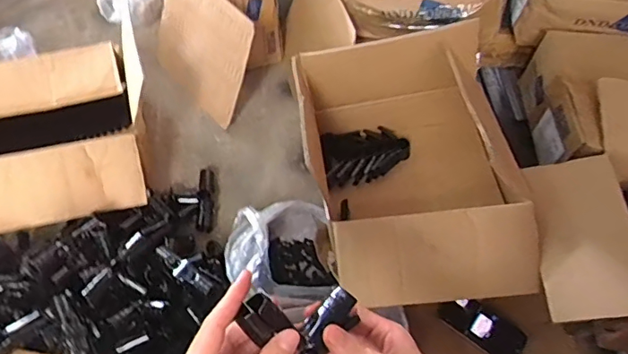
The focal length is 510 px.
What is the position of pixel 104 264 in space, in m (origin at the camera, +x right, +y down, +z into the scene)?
(-0.342, 0.143, 0.811)

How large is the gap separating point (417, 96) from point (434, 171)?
141mm

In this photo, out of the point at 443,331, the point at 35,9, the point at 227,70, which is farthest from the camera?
the point at 35,9

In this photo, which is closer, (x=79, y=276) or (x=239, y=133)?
(x=79, y=276)

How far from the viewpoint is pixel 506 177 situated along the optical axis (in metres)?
0.79

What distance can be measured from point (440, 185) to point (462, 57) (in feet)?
0.74

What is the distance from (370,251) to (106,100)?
0.64 m

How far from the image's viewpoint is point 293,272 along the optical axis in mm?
928

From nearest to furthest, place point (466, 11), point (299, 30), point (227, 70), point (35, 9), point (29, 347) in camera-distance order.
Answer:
point (29, 347)
point (466, 11)
point (227, 70)
point (299, 30)
point (35, 9)

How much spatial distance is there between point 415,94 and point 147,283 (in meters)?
0.57

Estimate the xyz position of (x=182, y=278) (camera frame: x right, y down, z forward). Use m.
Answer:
(-0.207, 0.159, 0.785)

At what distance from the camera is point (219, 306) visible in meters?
0.39

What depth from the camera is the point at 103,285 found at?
0.78 metres

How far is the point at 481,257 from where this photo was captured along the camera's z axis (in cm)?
77.4

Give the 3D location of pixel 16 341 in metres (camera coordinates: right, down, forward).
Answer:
(-0.440, 0.243, 0.729)

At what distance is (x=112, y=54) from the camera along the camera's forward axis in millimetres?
1079

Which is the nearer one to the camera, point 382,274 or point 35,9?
point 382,274

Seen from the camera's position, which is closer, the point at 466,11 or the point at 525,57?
the point at 466,11

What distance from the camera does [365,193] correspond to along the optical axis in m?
0.96

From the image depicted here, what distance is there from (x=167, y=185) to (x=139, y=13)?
0.52 metres

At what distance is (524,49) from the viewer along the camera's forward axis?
1.08 metres

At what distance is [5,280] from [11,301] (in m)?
0.04

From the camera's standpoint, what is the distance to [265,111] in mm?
1182
